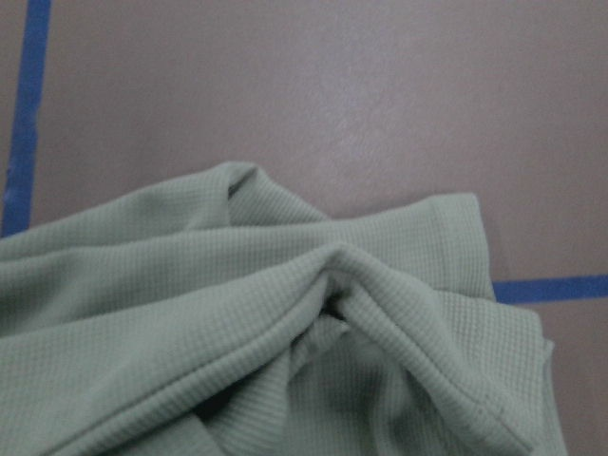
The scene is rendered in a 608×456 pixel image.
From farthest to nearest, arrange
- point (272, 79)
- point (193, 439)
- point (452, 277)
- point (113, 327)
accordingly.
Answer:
point (272, 79), point (452, 277), point (113, 327), point (193, 439)

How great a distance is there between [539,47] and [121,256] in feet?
0.742

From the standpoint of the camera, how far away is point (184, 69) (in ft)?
0.647

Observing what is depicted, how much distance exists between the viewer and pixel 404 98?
20.6 centimetres

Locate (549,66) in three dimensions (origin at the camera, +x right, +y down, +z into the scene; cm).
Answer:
(12.6, -8.3, 22.5)

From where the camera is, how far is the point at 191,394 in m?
0.122

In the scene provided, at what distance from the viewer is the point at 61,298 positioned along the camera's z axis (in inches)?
6.00

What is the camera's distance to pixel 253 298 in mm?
131

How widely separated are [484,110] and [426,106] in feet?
0.096

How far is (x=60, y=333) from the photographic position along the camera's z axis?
5.61 inches

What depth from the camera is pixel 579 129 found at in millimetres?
214

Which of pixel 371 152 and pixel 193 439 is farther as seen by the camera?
pixel 371 152

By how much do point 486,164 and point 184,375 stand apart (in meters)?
0.157

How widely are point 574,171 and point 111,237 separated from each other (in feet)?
0.675

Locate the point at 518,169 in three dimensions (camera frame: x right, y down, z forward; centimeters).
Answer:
(9.8, -2.6, 20.2)

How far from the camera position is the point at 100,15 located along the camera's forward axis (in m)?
0.201

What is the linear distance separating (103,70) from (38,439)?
14.6cm

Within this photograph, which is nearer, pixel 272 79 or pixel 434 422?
pixel 434 422

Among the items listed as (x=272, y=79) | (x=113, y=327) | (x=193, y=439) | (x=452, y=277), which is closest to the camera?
(x=193, y=439)

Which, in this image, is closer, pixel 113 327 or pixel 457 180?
pixel 113 327

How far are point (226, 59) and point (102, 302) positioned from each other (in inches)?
4.71

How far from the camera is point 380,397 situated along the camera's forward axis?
156 millimetres

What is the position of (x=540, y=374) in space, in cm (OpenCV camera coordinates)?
(7.8, 4.9, 14.5)
